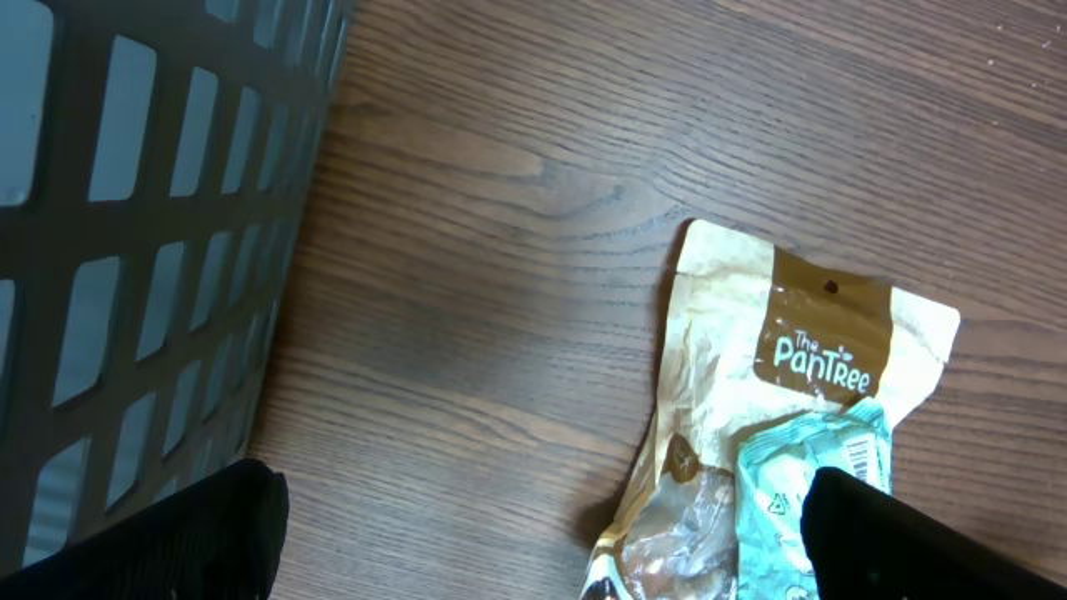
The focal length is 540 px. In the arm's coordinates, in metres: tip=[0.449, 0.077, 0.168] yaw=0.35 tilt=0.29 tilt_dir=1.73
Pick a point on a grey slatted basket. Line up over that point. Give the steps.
Grey slatted basket: pixel (164, 92)
Where the gripper would land: (514, 309)
Gap right in the picture ≈ -0.074 m
Gap up in the picture ≈ 0.073 m
Picture right, in the arm's axes = (cos(yaw), sin(yaw)) = (cos(0.35), sin(0.35)) = (0.939, 0.343)
Picture up, in the arm's axes = (-sin(yaw), cos(yaw)) = (-0.343, 0.939)
Move = gap right · picture right + gap up · picture up = -0.074 · (0.939, 0.343) + 0.073 · (-0.343, 0.939) = (-0.095, 0.043) m
New position = tip + move = (0.449, 0.077) + (-0.095, 0.043) = (0.354, 0.120) m
Length of the move = √((-0.095)² + 0.043²) = 0.104 m
Lined up already (within 0.02 m)? 0.104 ≥ 0.02, so no
